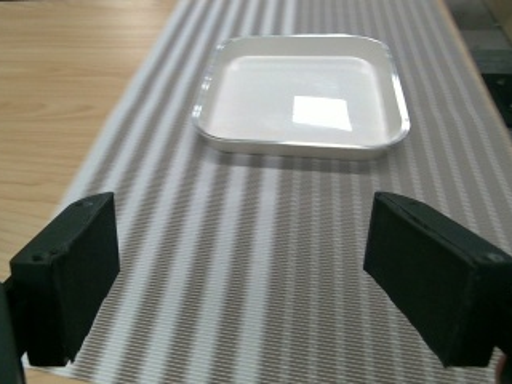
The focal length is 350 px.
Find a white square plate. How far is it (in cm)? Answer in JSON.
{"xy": [303, 92], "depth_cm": 29.8}
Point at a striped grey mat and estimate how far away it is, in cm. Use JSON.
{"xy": [260, 264], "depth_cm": 20.1}
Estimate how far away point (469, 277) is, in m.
0.061
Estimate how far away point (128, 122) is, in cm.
29.7
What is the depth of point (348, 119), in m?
0.269
